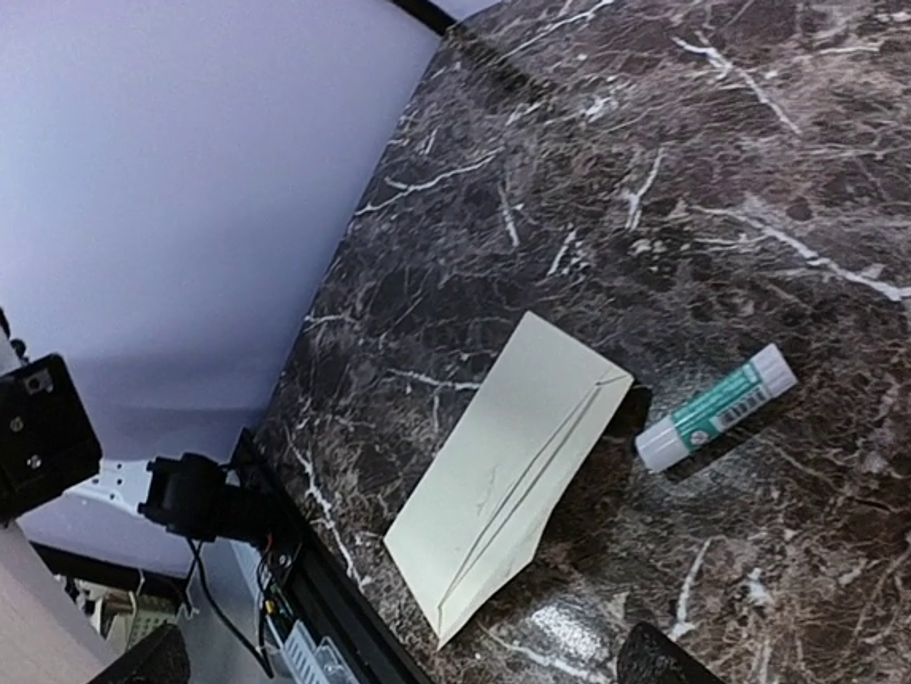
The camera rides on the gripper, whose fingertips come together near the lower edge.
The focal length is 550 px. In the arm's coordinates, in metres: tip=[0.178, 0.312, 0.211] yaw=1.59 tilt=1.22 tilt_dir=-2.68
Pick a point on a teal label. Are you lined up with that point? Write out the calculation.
Teal label: pixel (740, 393)
Going straight down, the gripper lands at: (731, 641)
Offset right in the picture ≈ 0.038 m
Offset up in the picture ≈ 0.109 m
Picture right, in the arm's axes = (cos(yaw), sin(yaw)) = (cos(1.59), sin(1.59)) = (-0.019, 1.000)
Picture up, in the arm's axes = (-sin(yaw), cos(yaw)) = (-1.000, -0.019)
Move = offset right × picture right + offset up × picture up = 0.038 × (-0.019, 1.000) + 0.109 × (-1.000, -0.019) = (-0.110, 0.036) m
New position = tip + move = (0.178, 0.312) + (-0.110, 0.036) = (0.068, 0.348) m
Distance to move = √((-0.110)² + 0.036²) = 0.116 m
Lined up (within 0.02 m)? 0.116 ≥ 0.02, so no
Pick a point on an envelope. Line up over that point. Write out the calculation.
Envelope: pixel (468, 528)
Going straight down, the gripper lands at: (731, 641)
Offset right in the picture ≈ -0.166 m
Offset up in the picture ≈ 0.104 m
Picture right, in the arm's axes = (cos(yaw), sin(yaw)) = (cos(1.59), sin(1.59)) = (-0.019, 1.000)
Picture up, in the arm's axes = (-sin(yaw), cos(yaw)) = (-1.000, -0.019)
Move = offset right × picture right + offset up × picture up = -0.166 × (-0.019, 1.000) + 0.104 × (-1.000, -0.019) = (-0.101, -0.168) m
New position = tip + move = (0.178, 0.312) + (-0.101, -0.168) = (0.077, 0.144) m
Distance to move = √((-0.101)² + (-0.168)²) = 0.196 m
Already lined up (within 0.02 m)? 0.196 ≥ 0.02, so no
